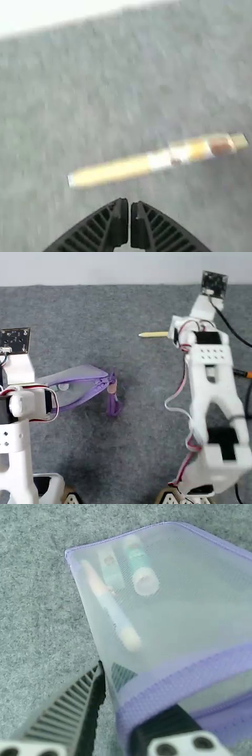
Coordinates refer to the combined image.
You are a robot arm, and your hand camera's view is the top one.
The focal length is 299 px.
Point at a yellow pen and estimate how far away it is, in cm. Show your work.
Pixel: (154, 160)
Opposite edges: (68, 181), (245, 137)
Apparent size = √((245 - 68)² + (181 - 137)²) = 182 px
Actual size ≈ 15.5 cm
Depth = focal length × actual size / apparent size = 299 × 15.5 / 182 = 25.5 cm
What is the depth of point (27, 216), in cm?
25.4
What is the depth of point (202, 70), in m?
0.28
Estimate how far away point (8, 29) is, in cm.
29.4
